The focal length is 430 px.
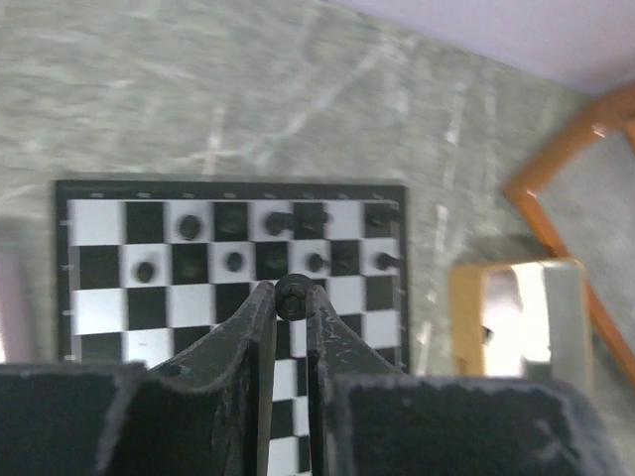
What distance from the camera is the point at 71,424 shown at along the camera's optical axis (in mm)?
31

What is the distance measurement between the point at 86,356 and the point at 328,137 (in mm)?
259

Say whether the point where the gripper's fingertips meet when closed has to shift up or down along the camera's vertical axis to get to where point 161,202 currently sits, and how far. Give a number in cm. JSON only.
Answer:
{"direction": "up", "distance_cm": 4.5}

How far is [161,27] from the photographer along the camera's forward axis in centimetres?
33.8

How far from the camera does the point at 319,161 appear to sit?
1.236 feet

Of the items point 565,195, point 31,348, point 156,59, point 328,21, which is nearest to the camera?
point 31,348

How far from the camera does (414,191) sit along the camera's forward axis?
406 mm

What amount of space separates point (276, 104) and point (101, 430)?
0.358 meters

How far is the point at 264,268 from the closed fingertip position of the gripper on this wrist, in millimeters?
196

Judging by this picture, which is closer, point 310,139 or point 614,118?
point 310,139

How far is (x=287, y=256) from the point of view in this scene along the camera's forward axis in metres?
0.348

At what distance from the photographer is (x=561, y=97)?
0.465 metres

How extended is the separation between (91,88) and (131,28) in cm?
5.8

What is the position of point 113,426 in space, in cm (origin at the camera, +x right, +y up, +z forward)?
(-1.6, -1.5, 3.4)

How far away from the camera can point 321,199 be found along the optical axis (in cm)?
35.9

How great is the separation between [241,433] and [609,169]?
54.6 centimetres

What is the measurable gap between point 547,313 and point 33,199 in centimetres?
48.0

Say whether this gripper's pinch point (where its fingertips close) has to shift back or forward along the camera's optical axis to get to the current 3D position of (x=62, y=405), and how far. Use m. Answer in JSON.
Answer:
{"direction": "back", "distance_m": 0.117}

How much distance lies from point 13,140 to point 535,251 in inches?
18.82

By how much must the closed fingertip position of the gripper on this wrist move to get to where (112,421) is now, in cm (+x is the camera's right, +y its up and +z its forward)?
(-0.8, 0.4, -11.6)

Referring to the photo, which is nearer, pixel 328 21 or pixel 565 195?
pixel 328 21

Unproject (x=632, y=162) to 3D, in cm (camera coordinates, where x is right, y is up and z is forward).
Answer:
(36.3, 8.7, 49.4)

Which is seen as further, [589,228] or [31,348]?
[589,228]

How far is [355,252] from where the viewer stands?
14.46 inches

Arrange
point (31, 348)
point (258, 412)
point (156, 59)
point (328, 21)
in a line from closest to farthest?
point (258, 412), point (31, 348), point (156, 59), point (328, 21)

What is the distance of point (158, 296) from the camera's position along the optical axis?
1.040ft

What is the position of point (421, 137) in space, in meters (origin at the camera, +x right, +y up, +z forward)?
(0.099, 0.096, 0.409)
